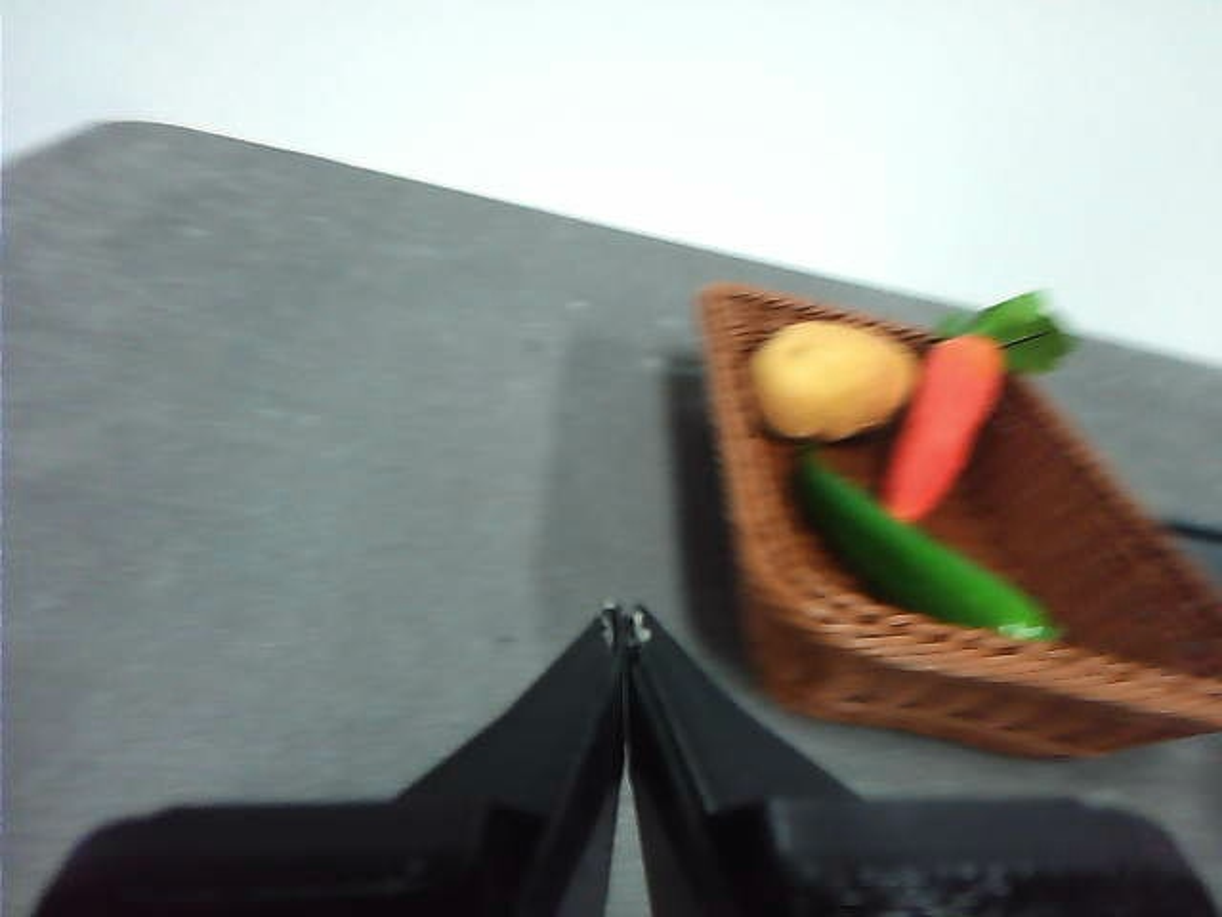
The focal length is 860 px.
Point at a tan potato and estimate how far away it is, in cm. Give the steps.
Position in the image: (831, 375)
Opposite edges: (835, 319), (835, 440)
Size in the image = 440 - 319 = 121 px
Physical size ≈ 6.4 cm
Distance from the camera = focal length × physical size / size in the image = 860 × 6.4 / 121 = 45.5 cm
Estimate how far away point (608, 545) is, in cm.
35.6
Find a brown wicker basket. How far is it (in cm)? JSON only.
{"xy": [860, 633], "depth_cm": 25.2}
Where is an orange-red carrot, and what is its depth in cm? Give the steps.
Position in the image: (940, 426)
Opposite edges: (908, 414), (976, 440)
Size in the image = √((976 - 908)² + (440 - 414)²) = 73 px
Physical size ≈ 3.6 cm
Distance from the camera = focal length × physical size / size in the image = 860 × 3.6 / 73 = 42.4 cm
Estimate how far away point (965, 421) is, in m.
0.437
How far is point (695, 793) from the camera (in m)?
0.080
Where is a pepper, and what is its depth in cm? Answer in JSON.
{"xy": [915, 558], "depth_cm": 34.3}
